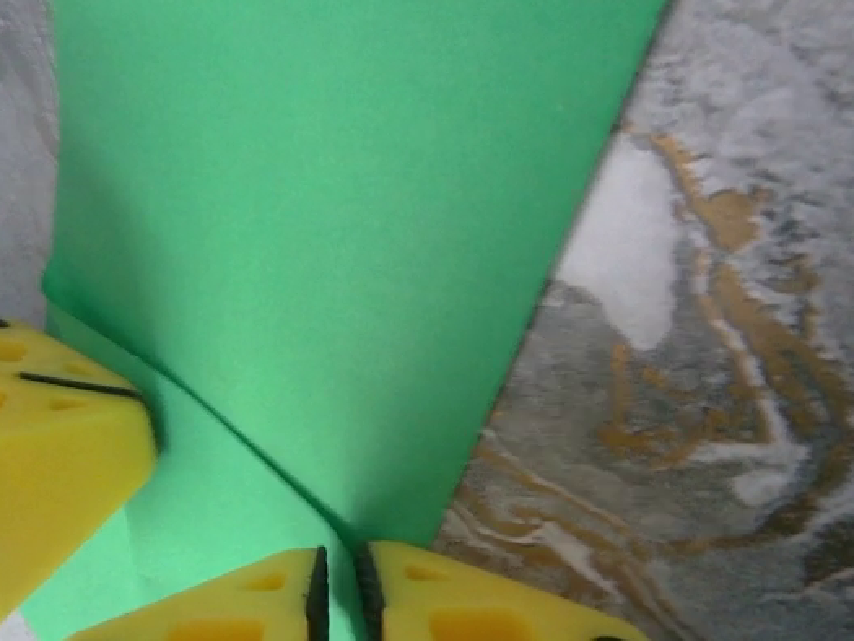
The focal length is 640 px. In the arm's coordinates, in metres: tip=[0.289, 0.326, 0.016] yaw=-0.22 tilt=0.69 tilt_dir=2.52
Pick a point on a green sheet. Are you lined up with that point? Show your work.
Green sheet: pixel (331, 145)
Where the gripper would land if it went straight down: (353, 567)
Gap right in the image ≈ -0.001 m
Gap up in the image ≈ 0.061 m
Image right, in the arm's axes = (cos(yaw), sin(yaw)) = (cos(-0.22), sin(-0.22)) = (0.976, -0.218)
Image up, in the arm's axes = (-sin(yaw), cos(yaw)) = (0.218, 0.976)
Move = gap right * image right + gap up * image up = -0.001 * (0.976, -0.218) + 0.061 * (0.218, 0.976) = (0.012, 0.060) m
Goal = tip + move = (0.289, 0.326) + (0.012, 0.060) = (0.301, 0.386) m
Distance to move = sqrt(0.012^2 + 0.060^2) = 0.061 m
Lined up (within 0.02 m)? 0.061 >= 0.02, so no
